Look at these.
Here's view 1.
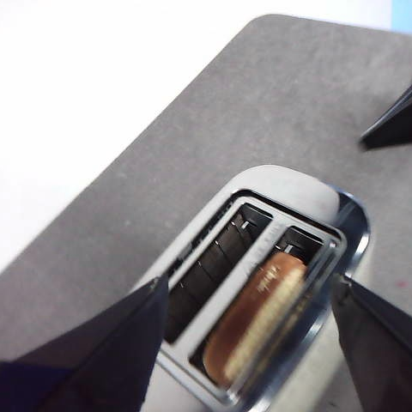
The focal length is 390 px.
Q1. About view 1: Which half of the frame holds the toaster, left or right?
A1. right

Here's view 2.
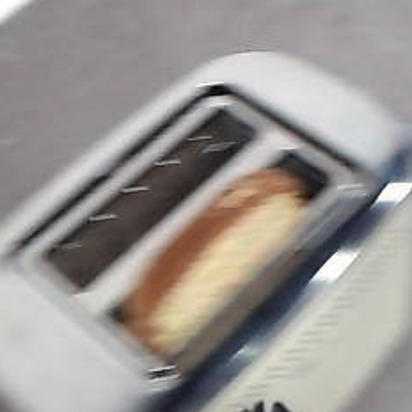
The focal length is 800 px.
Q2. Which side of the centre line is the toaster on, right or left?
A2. left

